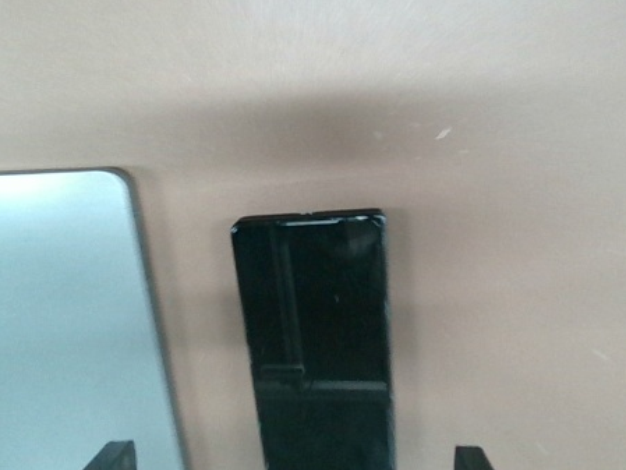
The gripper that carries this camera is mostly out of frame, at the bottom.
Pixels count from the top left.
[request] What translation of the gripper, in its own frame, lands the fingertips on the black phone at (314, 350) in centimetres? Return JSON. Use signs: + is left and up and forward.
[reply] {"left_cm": -0.1, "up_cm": 0.5, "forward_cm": 10.1}
